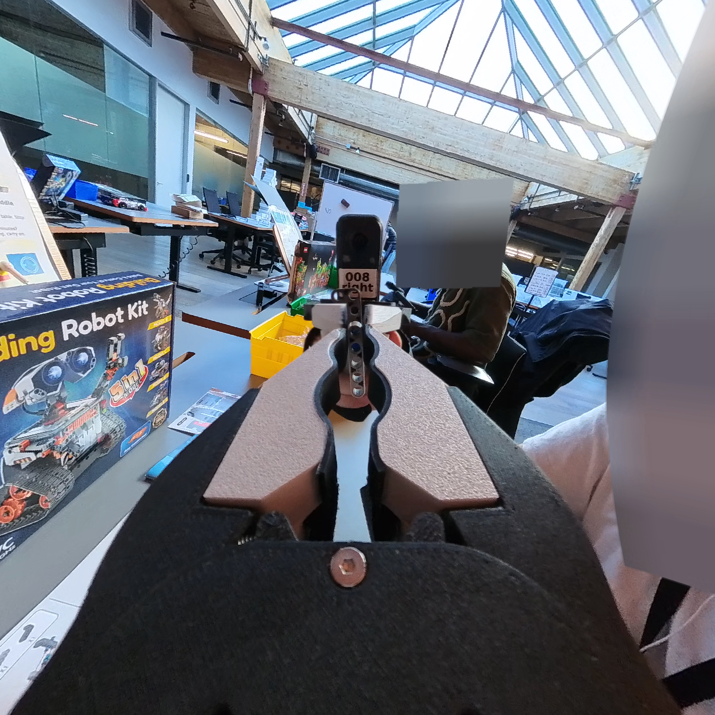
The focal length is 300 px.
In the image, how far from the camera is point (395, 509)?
75 millimetres

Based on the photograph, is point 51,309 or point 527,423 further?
point 527,423

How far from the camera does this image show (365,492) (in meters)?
0.439

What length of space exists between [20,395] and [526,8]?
754.4 cm

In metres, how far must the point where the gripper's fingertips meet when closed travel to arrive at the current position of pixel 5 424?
0.296

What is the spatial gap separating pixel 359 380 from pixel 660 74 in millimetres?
7283

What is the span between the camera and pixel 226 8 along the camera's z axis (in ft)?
12.693

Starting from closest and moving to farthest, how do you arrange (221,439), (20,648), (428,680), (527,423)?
1. (428,680)
2. (221,439)
3. (20,648)
4. (527,423)

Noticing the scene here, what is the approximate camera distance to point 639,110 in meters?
4.836

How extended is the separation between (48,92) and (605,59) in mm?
7520

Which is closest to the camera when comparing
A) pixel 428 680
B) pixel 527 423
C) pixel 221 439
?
pixel 428 680

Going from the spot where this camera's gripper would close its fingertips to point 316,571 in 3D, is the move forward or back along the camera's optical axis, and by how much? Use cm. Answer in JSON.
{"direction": "back", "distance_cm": 10.3}

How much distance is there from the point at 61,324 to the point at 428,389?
0.323 m

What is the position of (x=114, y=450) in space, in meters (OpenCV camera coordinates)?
(-0.300, 0.115, 0.370)

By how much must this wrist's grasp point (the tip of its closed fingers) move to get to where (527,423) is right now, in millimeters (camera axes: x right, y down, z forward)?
(1381, 552, 2289)

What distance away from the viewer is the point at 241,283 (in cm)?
411.4

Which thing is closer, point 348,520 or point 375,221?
point 375,221

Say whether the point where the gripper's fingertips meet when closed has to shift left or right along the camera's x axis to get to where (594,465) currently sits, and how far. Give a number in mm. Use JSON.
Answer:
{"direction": "right", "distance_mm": 268}

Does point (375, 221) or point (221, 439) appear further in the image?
point (375, 221)

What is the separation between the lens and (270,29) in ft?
15.932

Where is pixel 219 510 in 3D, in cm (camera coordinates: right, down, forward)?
(-2.9, 3.2, 6.2)

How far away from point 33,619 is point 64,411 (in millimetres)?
165

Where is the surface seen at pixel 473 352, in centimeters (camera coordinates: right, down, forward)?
(40.9, -1.9, 105.5)

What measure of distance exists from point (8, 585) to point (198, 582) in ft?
1.239

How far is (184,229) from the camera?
8.656ft

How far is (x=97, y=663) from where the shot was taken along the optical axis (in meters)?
0.041

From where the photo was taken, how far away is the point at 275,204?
1.395 meters
